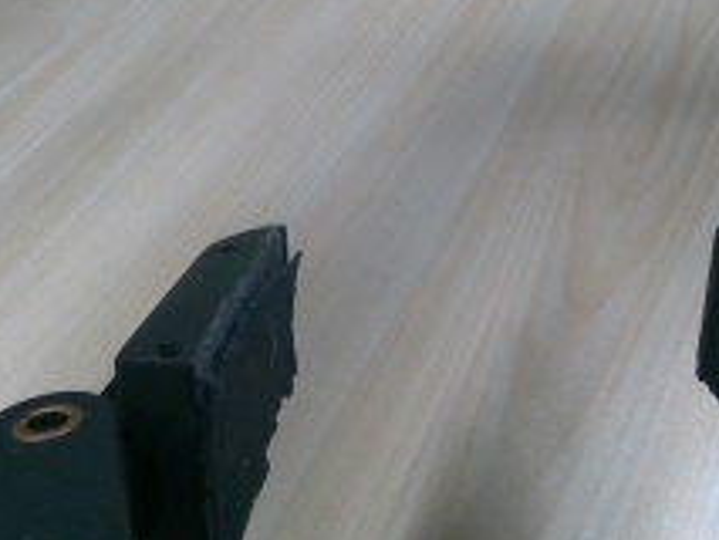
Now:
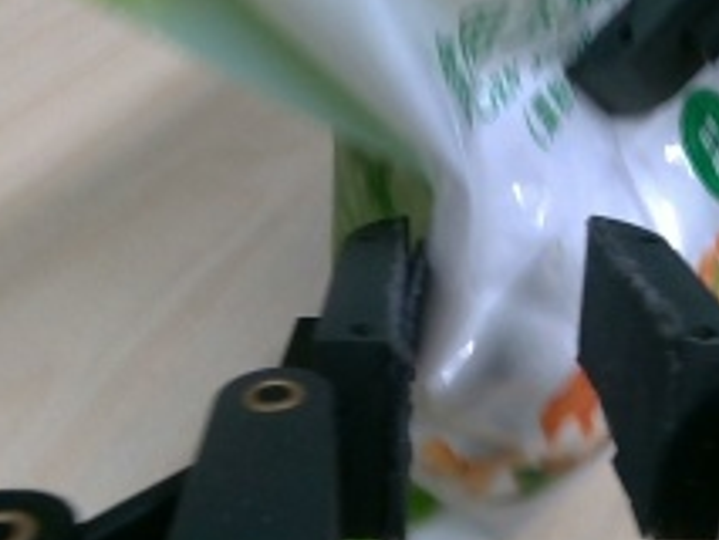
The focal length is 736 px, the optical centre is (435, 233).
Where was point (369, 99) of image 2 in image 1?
out of view
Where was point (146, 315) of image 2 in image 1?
out of view
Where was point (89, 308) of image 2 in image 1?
out of view
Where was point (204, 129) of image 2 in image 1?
out of view
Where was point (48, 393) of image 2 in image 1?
out of view
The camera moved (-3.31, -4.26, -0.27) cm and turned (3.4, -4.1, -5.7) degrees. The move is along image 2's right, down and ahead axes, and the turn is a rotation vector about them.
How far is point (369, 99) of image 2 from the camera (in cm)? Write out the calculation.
Same point in image 1: out of view, so can't triangulate
Depth by eye ≈ 9.0 cm
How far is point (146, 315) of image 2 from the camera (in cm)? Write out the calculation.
Same point in image 1: out of view, so can't triangulate
Depth by eye ≈ 19.0 cm
